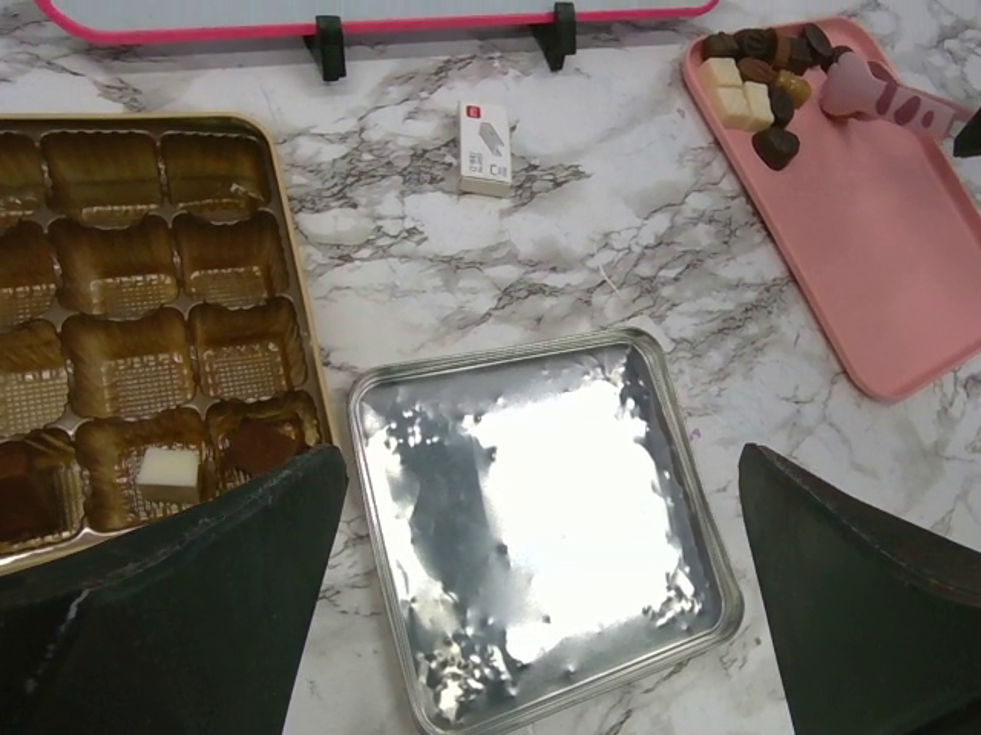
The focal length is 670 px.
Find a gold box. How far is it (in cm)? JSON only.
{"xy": [123, 360], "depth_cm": 29.2}
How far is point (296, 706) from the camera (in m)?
0.289
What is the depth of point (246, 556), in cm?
10.2
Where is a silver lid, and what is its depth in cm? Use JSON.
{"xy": [590, 643], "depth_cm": 34.3}
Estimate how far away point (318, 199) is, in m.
0.363
